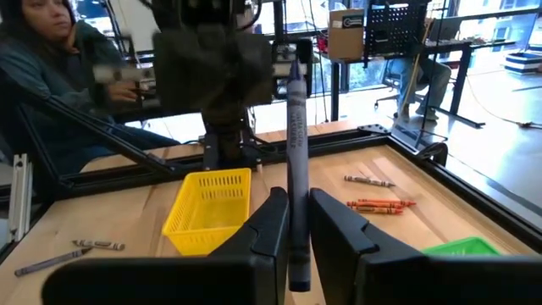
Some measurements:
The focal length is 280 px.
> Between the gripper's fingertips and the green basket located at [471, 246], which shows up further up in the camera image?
the gripper's fingertips
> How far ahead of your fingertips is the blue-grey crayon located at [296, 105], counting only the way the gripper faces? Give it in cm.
2.1 centimeters
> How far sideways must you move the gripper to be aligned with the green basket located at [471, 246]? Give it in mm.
208 millimeters right
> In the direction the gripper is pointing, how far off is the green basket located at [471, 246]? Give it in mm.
155 millimeters
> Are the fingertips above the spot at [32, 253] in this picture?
yes
